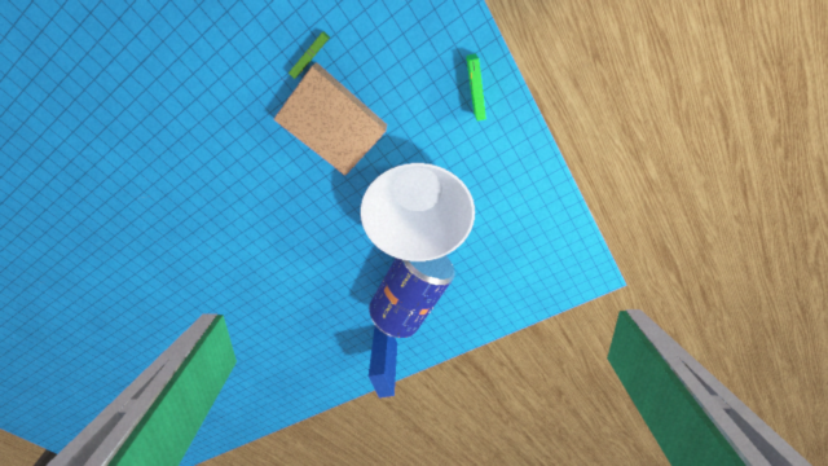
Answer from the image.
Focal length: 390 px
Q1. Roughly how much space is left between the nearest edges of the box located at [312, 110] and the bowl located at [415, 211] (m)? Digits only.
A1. 0.03

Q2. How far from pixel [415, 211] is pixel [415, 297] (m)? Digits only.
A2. 0.10

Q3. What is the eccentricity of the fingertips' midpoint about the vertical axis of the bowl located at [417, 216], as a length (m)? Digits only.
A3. 0.13

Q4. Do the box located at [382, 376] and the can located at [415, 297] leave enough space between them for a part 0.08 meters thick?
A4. No.

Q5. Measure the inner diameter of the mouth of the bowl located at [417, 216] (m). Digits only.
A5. 0.12

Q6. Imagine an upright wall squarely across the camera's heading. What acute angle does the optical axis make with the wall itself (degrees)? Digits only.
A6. 34

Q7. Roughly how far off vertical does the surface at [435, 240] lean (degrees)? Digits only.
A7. 26

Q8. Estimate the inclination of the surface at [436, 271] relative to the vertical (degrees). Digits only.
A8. 0

